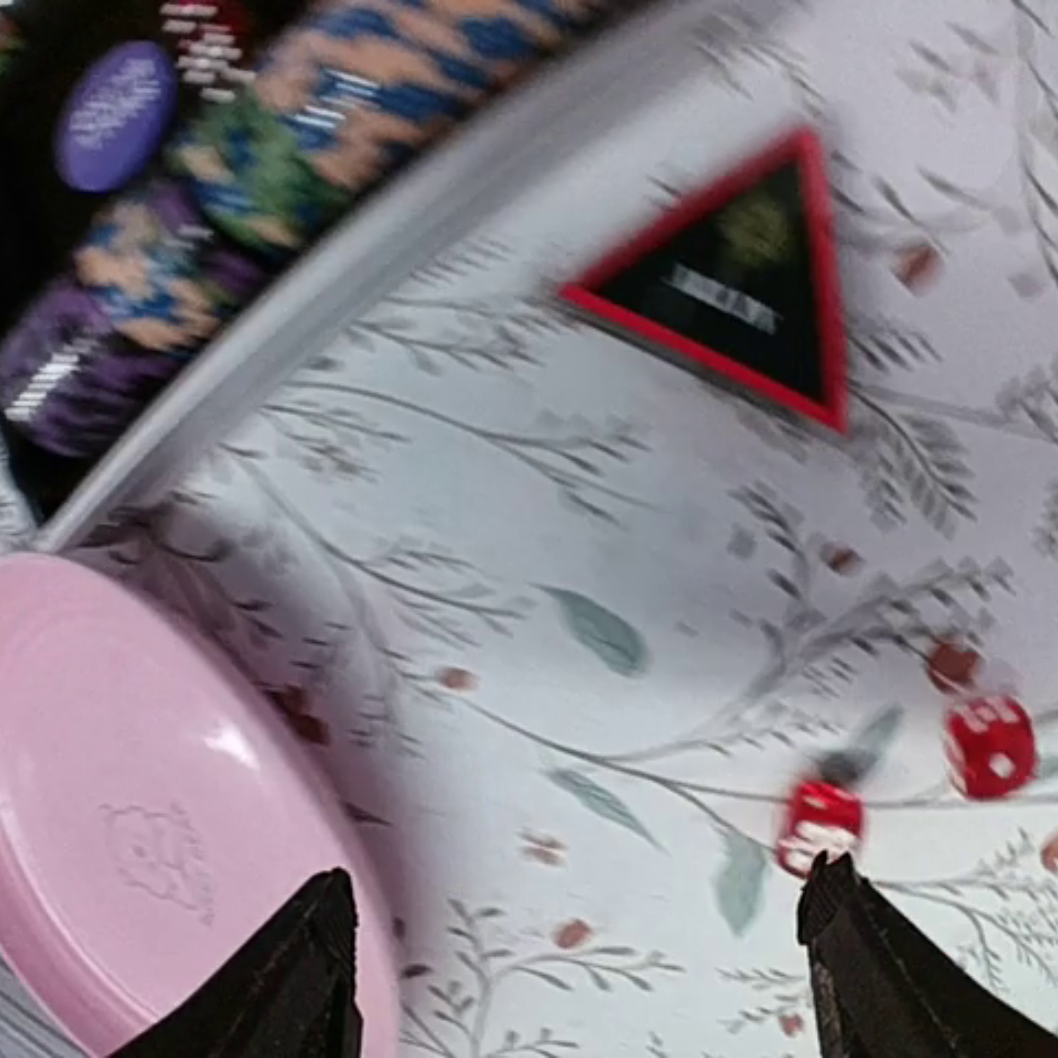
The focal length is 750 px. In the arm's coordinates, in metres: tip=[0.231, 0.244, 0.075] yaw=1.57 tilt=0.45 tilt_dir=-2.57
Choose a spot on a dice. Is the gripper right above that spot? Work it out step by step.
Dice: at (990, 739)
Spot straight below the gripper: (654, 749)
Gap right in the image ≈ 0.068 m
Gap up in the image ≈ 0.008 m
Image right, in the arm's axes = (cos(yaw), sin(yaw)) = (cos(1.57), sin(1.57)) = (0.001, 1.000)
Image up, in the arm's axes = (-sin(yaw), cos(yaw)) = (-1.000, 0.001)
Move = gap right * image right + gap up * image up = 0.068 * (0.001, 1.000) + 0.008 * (-1.000, 0.001) = (-0.008, 0.068) m
Target = tip + move = (0.231, 0.244) + (-0.008, 0.068) = (0.223, 0.312) m
Length of the move = sqrt((-0.008)^2 + 0.068^2) = 0.068 m
Lined up (within 0.02 m)? 0.068 >= 0.02, so no
